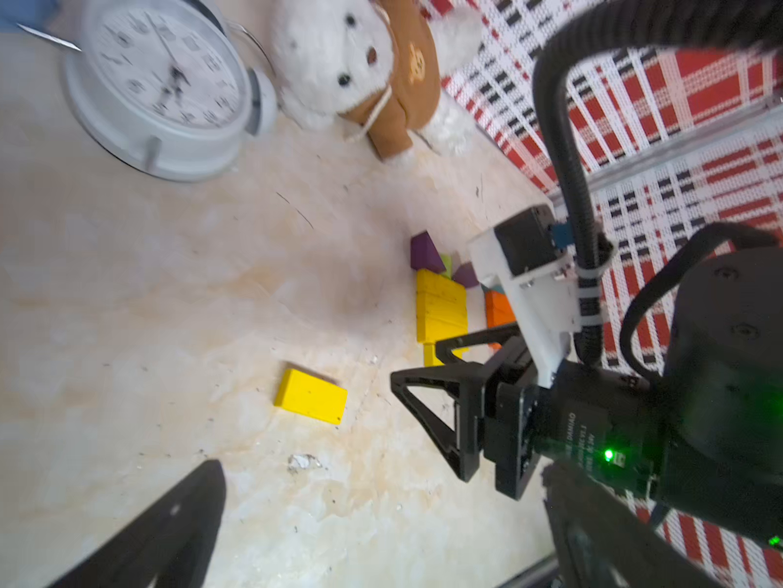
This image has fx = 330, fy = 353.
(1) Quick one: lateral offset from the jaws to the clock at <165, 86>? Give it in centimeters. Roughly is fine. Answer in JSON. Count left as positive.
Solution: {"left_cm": 15}
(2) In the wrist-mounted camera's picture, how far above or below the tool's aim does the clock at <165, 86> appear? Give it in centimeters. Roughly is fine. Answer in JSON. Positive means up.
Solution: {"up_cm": 10}
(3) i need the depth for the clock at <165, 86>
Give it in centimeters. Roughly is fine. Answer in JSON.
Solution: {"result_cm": 23}
